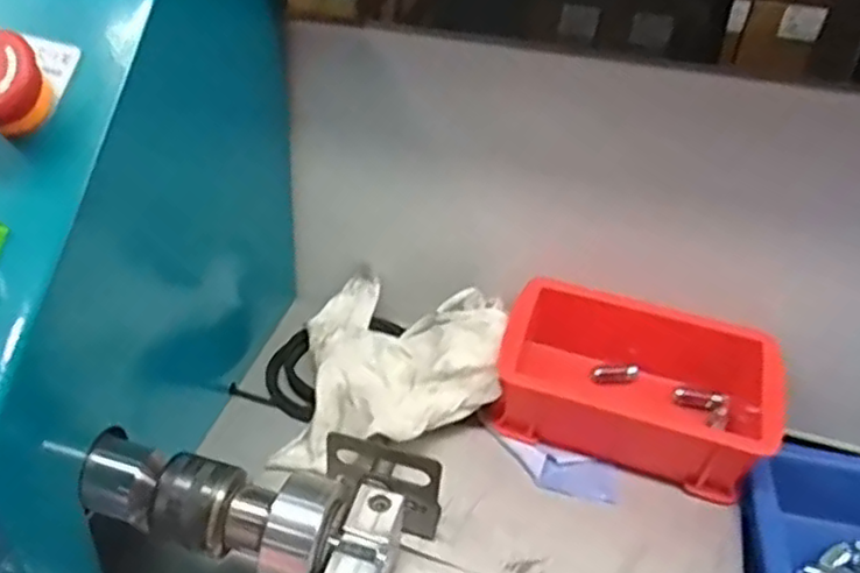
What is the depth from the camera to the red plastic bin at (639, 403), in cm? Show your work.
Edge pixels: (498, 355), (785, 428)
Real span across the view: about 17.8 cm
Span in the image = sqrt((785 - 498)^2 + (428 - 355)^2) = 296 px
Focal length: about 780 px
Depth = focal length * real span / span in the image = 780 * 17.8 / 296 = 46.9 cm
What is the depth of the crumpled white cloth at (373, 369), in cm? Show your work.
Edge pixels: (268, 464), (500, 301)
Real span across the view: about 18.0 cm
Span in the image = sqrt((500 - 268)^2 + (464 - 301)^2) = 284 px
Depth = focal length * real span / span in the image = 780 * 18.0 / 284 = 49.4 cm
